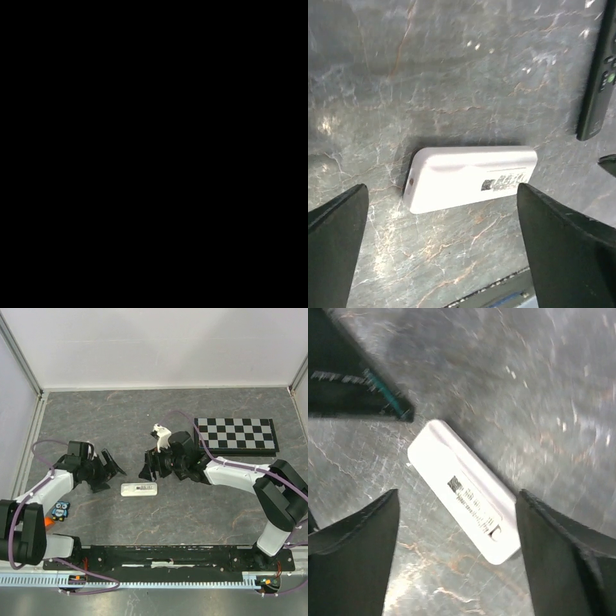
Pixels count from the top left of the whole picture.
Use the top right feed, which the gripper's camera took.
axial distance tip to the white remote near (457,173): 0.033 m
lateral correction for the black remote near (607,64): Right 0.156 m
fingertip plane to the black remote near (607,64): 0.150 m
the white remote near (457,173) lateral displacement: Right 0.011 m
